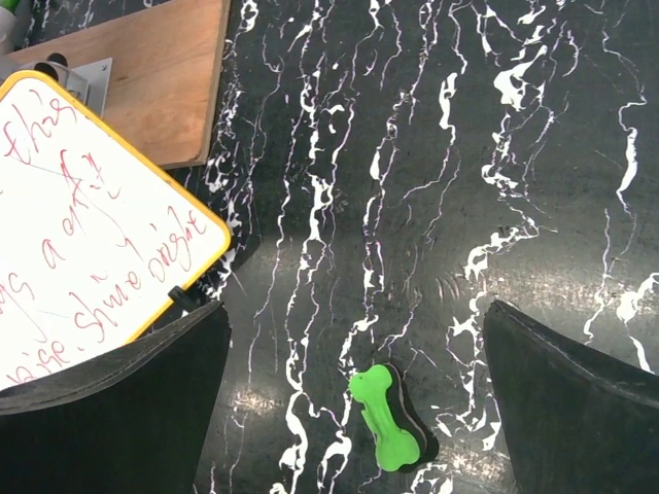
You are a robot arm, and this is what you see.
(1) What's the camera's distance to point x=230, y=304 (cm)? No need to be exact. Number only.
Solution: 44
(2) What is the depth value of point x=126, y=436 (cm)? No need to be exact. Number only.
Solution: 9
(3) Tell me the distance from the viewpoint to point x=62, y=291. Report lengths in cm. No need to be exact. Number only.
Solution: 43
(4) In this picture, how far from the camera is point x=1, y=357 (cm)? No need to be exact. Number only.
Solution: 45
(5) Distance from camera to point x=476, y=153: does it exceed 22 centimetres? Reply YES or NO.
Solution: YES
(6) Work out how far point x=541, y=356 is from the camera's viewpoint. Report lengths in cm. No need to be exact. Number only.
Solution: 10
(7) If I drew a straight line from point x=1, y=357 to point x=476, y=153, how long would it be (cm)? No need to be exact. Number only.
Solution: 49
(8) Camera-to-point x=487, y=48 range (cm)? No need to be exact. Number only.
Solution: 37
